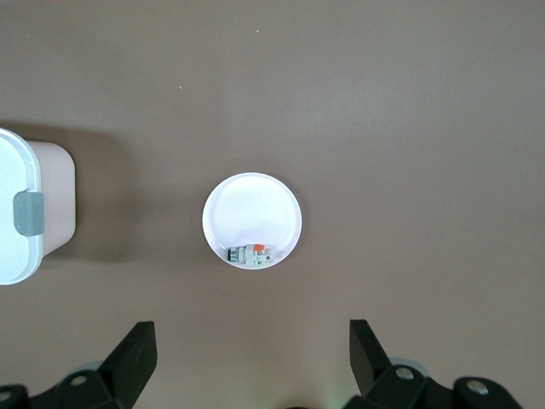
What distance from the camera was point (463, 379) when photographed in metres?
0.099

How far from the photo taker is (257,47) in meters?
0.573

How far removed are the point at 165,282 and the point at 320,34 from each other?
547mm

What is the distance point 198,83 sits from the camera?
1.926 feet

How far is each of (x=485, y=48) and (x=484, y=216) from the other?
29.8 cm

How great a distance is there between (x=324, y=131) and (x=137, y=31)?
373 millimetres

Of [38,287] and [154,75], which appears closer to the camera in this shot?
[154,75]

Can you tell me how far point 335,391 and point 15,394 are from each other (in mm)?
717

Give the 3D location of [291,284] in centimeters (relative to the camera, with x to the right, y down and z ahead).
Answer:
(3.4, 15.5, 65.2)

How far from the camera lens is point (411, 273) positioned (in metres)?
0.641

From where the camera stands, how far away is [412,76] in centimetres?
57.5

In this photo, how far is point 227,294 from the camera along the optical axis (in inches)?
25.94

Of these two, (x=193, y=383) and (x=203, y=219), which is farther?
(x=193, y=383)

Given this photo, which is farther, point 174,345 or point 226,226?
point 174,345

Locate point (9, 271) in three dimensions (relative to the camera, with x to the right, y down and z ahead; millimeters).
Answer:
(-400, 99, 493)

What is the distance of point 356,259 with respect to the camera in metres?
0.639

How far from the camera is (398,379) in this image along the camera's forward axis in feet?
0.329

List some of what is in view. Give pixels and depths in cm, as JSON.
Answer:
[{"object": "pink plate", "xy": [252, 209], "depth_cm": 61.8}, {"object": "white lidded box", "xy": [20, 256], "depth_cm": 48.7}]
